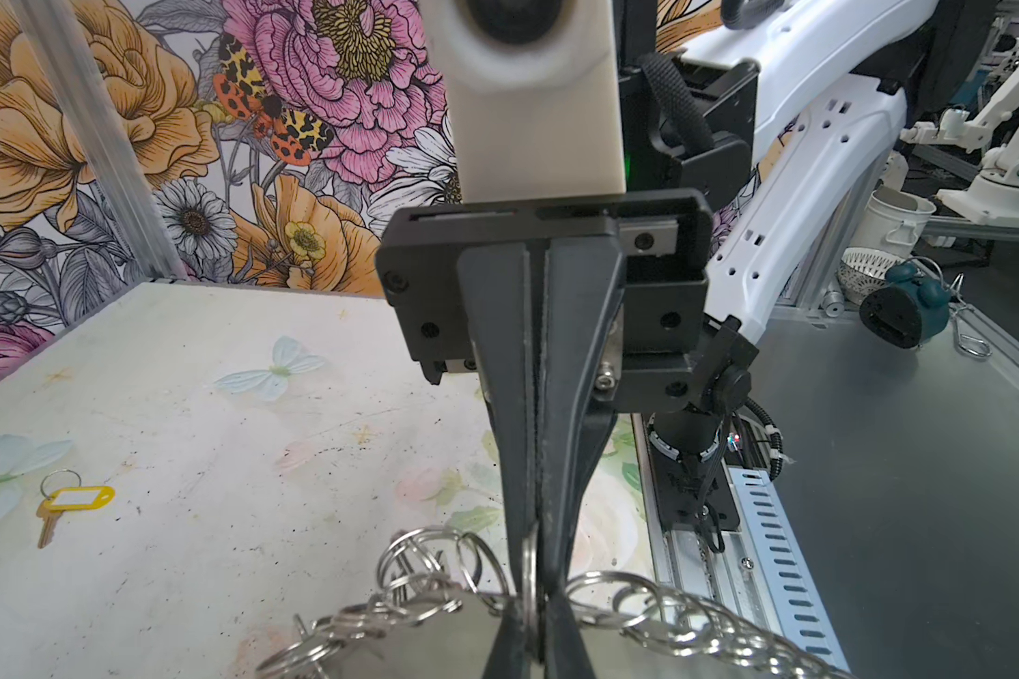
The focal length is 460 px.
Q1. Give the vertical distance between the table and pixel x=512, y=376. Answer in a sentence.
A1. Its height is 28.9 cm.

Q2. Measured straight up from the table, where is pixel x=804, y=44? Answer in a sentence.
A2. Its height is 33.6 cm.

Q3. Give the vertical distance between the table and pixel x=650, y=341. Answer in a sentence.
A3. Its height is 26.7 cm.

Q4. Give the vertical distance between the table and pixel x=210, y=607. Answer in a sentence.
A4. It's 0.0 cm up.

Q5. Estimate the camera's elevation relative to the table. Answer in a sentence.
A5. It's 35.6 cm up.

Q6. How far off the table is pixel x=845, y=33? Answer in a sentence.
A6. It's 34.1 cm up.

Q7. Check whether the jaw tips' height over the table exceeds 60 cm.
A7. no

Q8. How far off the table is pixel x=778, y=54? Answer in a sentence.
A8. Its height is 33.2 cm.

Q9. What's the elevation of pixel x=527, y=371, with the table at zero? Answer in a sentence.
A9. It's 28.9 cm up.

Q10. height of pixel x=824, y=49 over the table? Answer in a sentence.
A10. It's 33.4 cm up.

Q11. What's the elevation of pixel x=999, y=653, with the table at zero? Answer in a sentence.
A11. It's 0.0 cm up.

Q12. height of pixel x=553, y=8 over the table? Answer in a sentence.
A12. It's 35.2 cm up.

